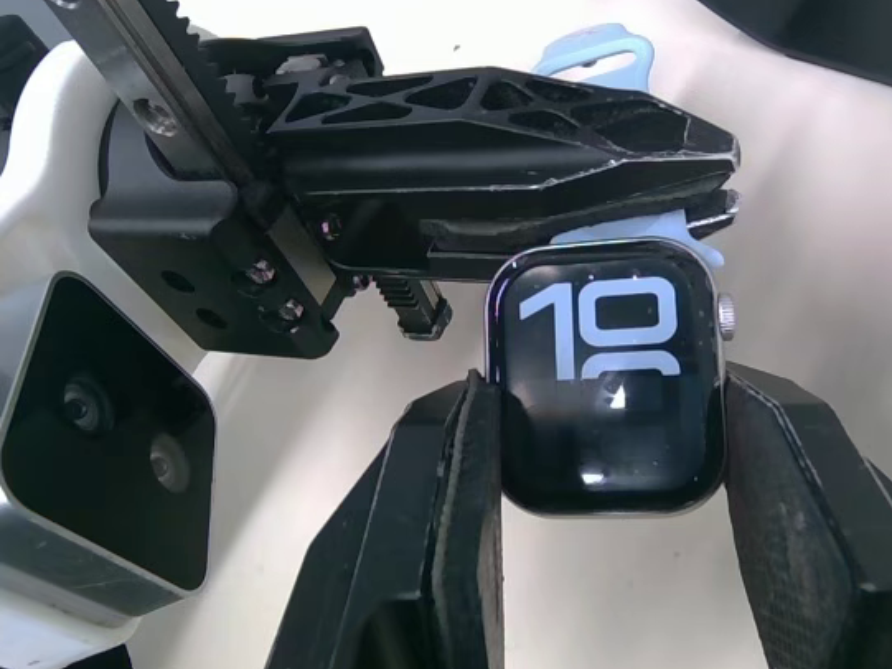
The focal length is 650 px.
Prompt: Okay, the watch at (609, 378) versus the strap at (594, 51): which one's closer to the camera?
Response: the watch

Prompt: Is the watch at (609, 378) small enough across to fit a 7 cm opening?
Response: yes

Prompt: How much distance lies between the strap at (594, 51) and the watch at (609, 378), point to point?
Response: 68 mm

